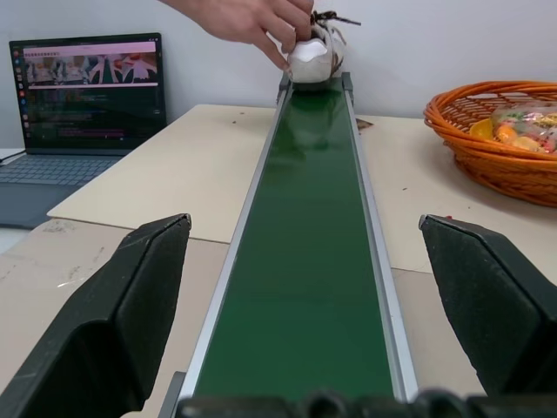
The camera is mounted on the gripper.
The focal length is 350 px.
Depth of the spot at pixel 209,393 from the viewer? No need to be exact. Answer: approx. 135 millimeters
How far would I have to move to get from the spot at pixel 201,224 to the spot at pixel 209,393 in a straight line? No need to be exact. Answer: approx. 216 millimeters
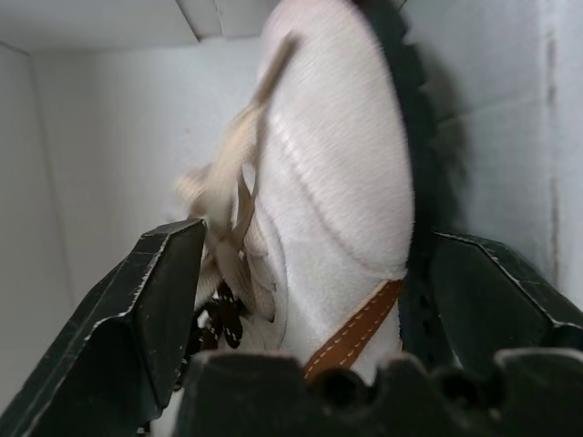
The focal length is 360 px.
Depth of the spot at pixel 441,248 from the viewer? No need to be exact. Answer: approx. 84 millimeters
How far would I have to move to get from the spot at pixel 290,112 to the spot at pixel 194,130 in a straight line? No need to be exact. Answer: approx. 97 millimeters
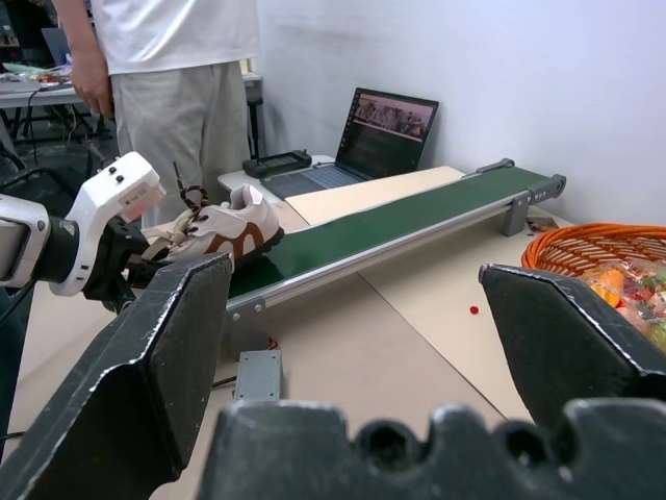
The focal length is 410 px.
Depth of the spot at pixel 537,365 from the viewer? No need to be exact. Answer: approx. 82 millimeters
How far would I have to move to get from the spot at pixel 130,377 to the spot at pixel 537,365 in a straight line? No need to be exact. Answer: approx. 74 millimeters
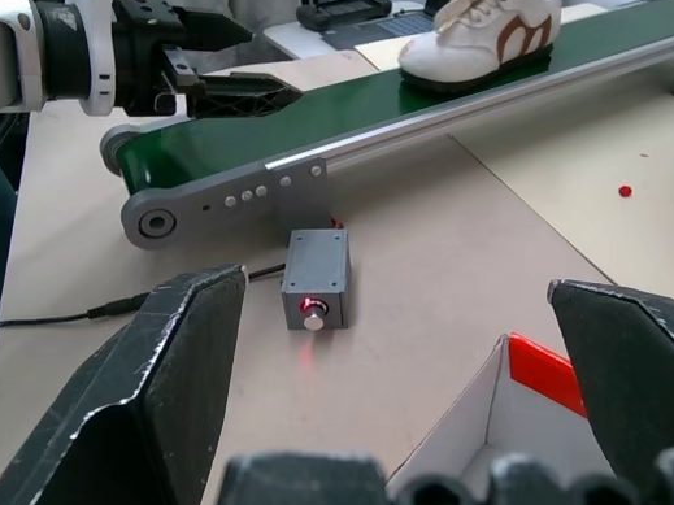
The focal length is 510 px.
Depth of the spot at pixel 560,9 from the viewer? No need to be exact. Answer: approx. 412 millimeters
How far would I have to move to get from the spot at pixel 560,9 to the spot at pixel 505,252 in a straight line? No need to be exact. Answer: approx. 219 millimeters
